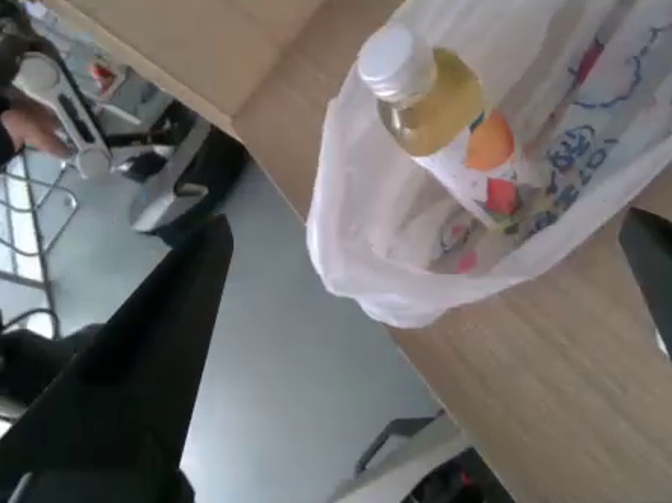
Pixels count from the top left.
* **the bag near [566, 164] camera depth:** 35.9 centimeters
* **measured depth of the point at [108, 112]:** 259.1 centimeters
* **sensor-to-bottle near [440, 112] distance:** 27.2 centimeters
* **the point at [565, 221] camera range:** 30.1 centimeters
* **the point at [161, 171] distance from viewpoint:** 189.0 centimeters
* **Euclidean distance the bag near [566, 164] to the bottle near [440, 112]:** 14.5 centimeters
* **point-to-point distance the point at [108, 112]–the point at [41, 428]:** 283.4 centimeters
